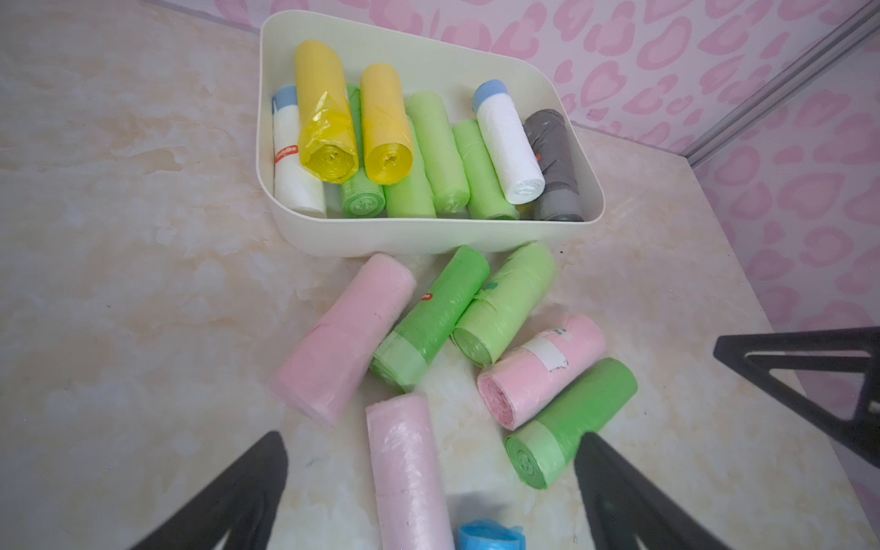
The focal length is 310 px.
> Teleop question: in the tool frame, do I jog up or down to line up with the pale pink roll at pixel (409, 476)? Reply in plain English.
In the end effector's frame, the vertical direction toward the pale pink roll at pixel (409, 476) is down.
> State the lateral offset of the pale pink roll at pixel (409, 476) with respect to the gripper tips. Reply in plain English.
The left-right offset of the pale pink roll at pixel (409, 476) with respect to the end effector is 1.4 cm to the left.
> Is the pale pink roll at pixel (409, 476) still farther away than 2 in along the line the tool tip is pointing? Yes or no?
Yes
